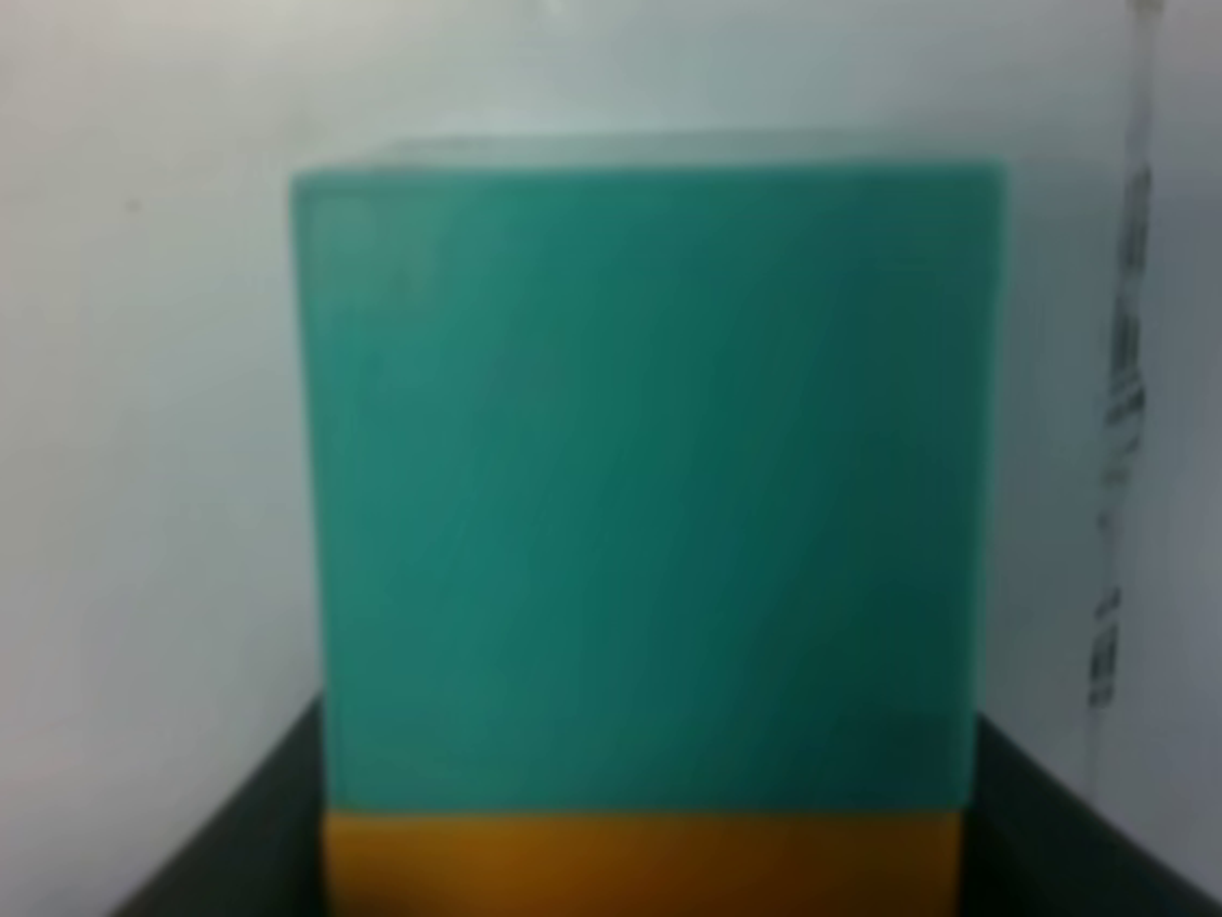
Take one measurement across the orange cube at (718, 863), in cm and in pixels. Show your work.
True span ≈ 4.5 cm
Edge pixels: (326, 863), (958, 863)
Span in the image = 958 − 326 = 632 px
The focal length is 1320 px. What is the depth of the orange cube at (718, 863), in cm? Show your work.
Distance = focal length × true span / span in the image = 1320 × 4.5 / 632 = 9.4 cm
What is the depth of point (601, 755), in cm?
9.1
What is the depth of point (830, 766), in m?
0.093
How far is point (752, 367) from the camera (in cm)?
8.5
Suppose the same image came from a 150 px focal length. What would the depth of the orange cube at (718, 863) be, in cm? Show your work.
Distance = focal length × true span / span in the image = 150 × 4.5 / 632 = 1.1 cm
